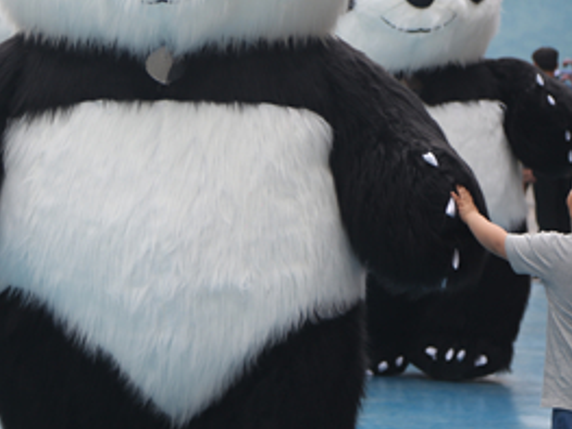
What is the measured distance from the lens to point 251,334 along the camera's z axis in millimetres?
3905

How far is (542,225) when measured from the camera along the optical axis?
1103 centimetres

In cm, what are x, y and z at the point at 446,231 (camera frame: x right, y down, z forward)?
(42, 4, 388)

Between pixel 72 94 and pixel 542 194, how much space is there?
24.6ft

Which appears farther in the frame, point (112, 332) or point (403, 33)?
point (403, 33)

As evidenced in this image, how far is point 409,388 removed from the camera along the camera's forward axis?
6690 mm

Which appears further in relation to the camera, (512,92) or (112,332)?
(512,92)

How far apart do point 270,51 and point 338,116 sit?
0.26 meters

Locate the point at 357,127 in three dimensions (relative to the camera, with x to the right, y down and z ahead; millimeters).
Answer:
(199, -242, 4079)

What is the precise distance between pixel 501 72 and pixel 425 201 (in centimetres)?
308

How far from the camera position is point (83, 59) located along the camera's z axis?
13.1 feet

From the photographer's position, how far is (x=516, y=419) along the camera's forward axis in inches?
241

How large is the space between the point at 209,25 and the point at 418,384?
10.9 ft

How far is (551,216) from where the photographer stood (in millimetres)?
11000

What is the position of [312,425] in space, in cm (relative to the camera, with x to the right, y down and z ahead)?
(7, 56, 397)

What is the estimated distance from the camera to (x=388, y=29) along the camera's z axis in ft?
22.0

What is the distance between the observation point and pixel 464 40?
673 centimetres

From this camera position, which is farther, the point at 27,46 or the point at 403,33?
the point at 403,33

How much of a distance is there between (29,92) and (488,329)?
3394 mm

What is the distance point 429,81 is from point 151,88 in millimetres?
3019

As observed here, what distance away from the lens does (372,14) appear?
6.71 m
